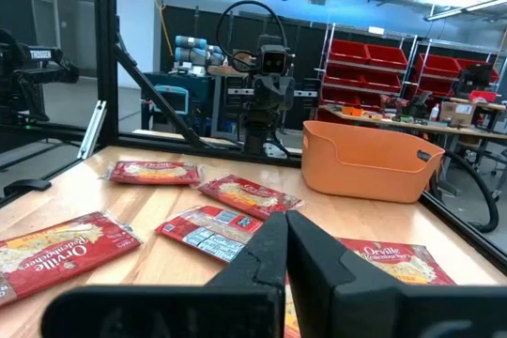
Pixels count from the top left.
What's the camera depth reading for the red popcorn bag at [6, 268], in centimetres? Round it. 29
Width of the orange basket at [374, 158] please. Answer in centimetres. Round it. 25
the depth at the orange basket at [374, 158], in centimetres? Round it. 73
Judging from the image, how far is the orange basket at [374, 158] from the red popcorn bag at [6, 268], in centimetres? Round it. 70
